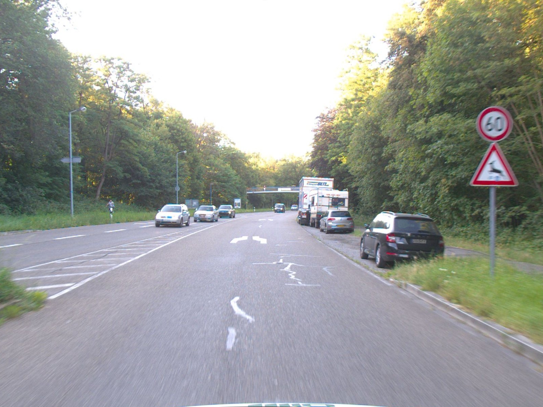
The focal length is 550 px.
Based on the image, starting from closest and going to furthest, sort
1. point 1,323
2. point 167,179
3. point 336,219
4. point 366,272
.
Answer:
1. point 1,323
2. point 366,272
3. point 336,219
4. point 167,179

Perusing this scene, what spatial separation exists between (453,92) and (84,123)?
40682 millimetres

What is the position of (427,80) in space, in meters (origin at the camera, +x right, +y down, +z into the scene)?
(6.50, -4.87, 22.88)

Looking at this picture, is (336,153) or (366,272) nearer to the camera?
(366,272)

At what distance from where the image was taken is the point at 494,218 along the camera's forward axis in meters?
23.5

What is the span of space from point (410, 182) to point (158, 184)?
136ft

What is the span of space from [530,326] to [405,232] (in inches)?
307

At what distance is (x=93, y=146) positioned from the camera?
7556 centimetres

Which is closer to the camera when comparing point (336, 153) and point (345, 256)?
point (345, 256)

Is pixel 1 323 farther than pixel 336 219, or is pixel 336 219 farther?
pixel 336 219

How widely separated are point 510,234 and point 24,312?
18821mm

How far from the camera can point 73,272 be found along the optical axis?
40.1ft

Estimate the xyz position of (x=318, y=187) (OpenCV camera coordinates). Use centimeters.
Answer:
(345, -112, 4000)

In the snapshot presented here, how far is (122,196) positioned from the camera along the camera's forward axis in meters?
67.9

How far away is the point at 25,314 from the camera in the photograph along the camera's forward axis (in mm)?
7361

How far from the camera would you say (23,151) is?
43779 millimetres

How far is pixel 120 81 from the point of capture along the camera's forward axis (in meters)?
60.7

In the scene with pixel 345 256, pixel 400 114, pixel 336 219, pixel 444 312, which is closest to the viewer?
pixel 444 312

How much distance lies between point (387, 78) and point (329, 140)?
28.1 metres

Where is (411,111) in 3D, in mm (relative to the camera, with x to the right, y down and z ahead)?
(7226, -4553, 28377)

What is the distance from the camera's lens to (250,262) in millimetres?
14973

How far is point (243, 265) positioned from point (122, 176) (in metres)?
50.6

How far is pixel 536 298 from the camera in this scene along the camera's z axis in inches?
295
